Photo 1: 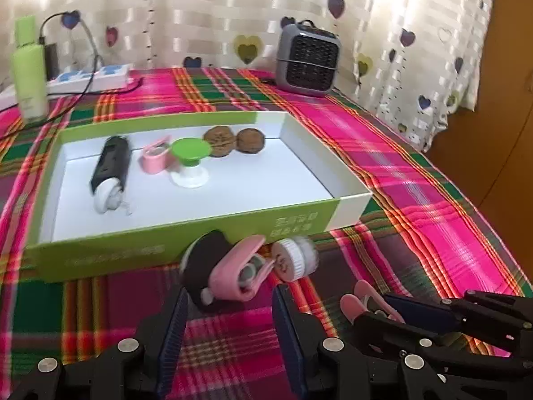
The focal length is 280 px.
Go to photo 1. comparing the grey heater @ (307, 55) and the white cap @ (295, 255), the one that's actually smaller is the white cap.
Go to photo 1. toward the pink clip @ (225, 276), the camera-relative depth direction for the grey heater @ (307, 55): closer
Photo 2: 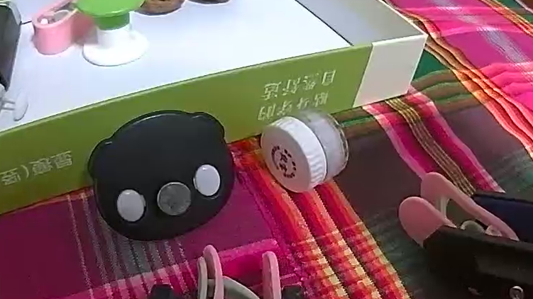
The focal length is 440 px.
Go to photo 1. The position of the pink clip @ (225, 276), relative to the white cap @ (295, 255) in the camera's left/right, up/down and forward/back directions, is 0.04 metres left, 0.01 metres down and 0.01 metres back.
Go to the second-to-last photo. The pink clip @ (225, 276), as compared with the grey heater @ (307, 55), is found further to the left in the image.
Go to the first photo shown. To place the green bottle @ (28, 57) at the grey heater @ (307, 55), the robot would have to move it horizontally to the right in the image.
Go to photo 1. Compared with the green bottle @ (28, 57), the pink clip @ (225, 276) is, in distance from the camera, closer.
